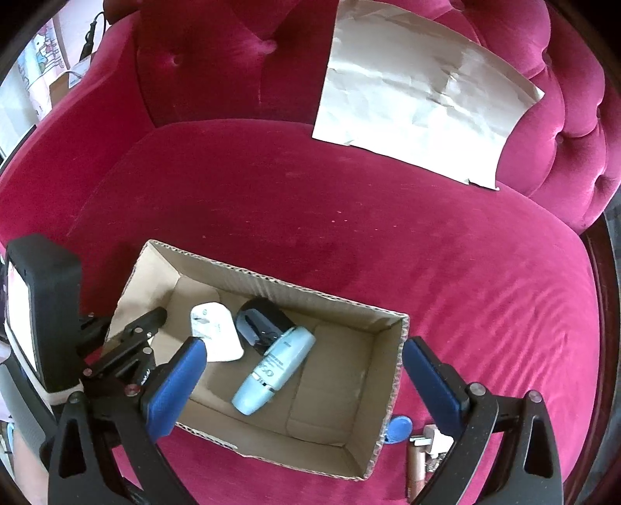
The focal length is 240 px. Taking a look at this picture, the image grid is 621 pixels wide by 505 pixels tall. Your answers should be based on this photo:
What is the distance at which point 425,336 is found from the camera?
0.681 ft

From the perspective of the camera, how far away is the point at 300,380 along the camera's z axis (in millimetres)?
192

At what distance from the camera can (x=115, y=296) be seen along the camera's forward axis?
219mm

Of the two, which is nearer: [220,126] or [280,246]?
[280,246]

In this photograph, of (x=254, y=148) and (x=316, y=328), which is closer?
(x=316, y=328)

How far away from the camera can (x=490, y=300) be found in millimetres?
219

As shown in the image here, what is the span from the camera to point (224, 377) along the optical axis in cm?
19.0

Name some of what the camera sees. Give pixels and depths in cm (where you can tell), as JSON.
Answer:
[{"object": "blue oval tag", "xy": [400, 425], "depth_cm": 17.4}, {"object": "light blue tube", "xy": [276, 369], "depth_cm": 16.8}, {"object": "rose-gold tube", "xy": [415, 470]}, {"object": "open cardboard box", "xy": [295, 289], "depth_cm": 17.0}, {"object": "white plug adapter", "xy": [212, 330]}, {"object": "red cushion", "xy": [349, 218], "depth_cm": 25.1}]

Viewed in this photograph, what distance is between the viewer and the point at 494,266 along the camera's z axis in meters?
0.234

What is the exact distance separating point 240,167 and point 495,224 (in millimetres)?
360

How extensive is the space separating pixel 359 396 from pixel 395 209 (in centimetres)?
20.1

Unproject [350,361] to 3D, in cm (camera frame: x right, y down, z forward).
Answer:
(3.9, 8.4, 19.9)

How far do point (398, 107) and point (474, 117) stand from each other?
0.129 meters

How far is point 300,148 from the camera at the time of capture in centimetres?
28.6

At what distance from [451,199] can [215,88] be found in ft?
1.387

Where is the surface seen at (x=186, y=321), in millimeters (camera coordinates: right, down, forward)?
(-117, 53, 207)

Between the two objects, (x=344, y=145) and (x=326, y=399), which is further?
(x=344, y=145)

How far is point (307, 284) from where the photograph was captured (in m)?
0.227
